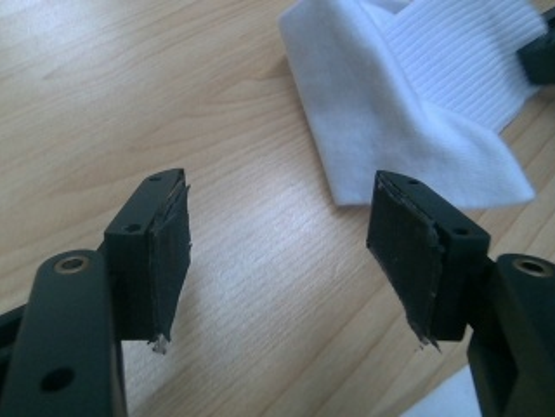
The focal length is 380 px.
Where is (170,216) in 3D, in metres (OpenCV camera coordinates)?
(-0.025, 0.002, 0.088)

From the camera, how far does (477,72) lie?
0.176 meters

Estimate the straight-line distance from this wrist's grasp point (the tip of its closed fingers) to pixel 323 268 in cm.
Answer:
3.5

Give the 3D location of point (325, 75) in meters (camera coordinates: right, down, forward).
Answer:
(0.019, -0.054, 0.155)

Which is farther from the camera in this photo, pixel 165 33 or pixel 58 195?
pixel 165 33

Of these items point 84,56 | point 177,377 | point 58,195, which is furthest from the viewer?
point 84,56

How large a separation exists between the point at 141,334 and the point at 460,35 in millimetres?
179

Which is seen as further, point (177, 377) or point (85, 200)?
point (85, 200)

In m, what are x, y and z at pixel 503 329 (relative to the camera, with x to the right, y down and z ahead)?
(0.040, 0.021, 0.068)

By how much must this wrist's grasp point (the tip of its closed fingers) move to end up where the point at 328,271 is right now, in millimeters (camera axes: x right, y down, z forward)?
(15, 21, 25)

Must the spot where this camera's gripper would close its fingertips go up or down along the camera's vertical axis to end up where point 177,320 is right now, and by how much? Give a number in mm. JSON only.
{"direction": "down", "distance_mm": 35}

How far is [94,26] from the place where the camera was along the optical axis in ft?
0.576

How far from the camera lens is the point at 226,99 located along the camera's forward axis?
0.546ft

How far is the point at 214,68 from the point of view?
0.174m

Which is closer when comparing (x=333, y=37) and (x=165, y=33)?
(x=333, y=37)

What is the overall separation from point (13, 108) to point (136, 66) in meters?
0.054

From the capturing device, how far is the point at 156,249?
7.6 centimetres

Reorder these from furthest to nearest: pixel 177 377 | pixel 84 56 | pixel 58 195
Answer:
pixel 84 56 → pixel 58 195 → pixel 177 377

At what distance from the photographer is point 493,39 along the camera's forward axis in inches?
6.94

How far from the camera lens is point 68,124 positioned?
0.149 metres

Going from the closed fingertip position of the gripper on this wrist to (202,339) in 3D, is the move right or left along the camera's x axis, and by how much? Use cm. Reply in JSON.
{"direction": "left", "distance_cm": 2.8}

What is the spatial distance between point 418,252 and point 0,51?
0.191 metres

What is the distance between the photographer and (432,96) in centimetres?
17.0

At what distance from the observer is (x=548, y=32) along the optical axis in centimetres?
17.3

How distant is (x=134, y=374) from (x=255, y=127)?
0.343 feet

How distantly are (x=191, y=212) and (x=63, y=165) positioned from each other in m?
0.054

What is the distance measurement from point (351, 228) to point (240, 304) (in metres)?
0.051
